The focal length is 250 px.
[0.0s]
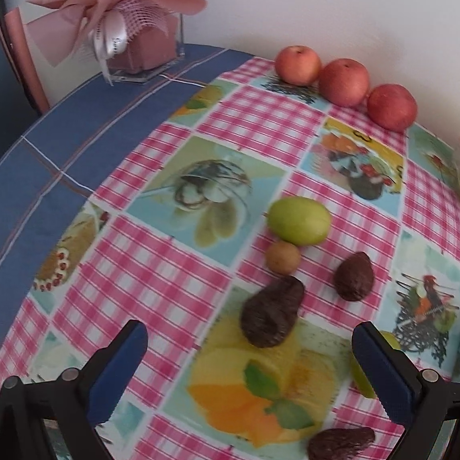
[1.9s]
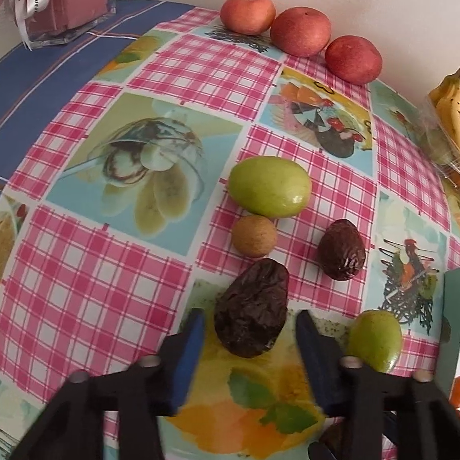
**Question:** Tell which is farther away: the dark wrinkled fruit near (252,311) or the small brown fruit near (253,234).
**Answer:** The small brown fruit is further.

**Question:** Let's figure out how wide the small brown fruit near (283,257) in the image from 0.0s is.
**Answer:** Close to 1.1 inches.

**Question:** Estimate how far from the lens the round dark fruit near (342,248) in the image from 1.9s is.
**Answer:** Close to 5.5 inches.

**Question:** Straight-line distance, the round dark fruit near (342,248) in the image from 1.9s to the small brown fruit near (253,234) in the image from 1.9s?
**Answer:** Looks like 2.1 inches.

